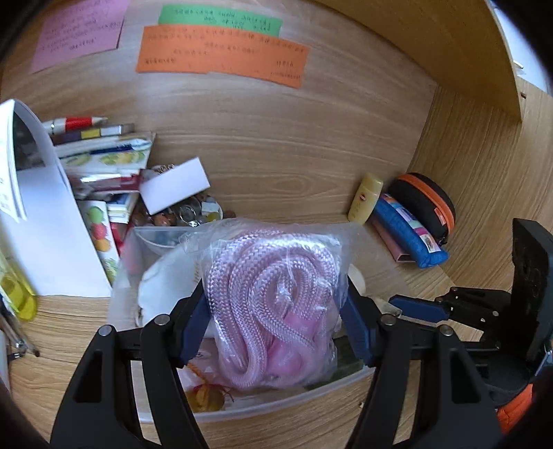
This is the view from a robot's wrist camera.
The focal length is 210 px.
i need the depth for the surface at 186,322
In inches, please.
2.9 in from the camera.
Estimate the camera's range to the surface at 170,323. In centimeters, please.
It's 7.0 cm away.
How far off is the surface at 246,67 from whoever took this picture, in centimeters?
About 19.7 cm.
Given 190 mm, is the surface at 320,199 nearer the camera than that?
no
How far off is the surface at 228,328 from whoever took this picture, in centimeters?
I'd estimate 9.4 cm.
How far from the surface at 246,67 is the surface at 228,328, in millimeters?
It's about 257 mm.
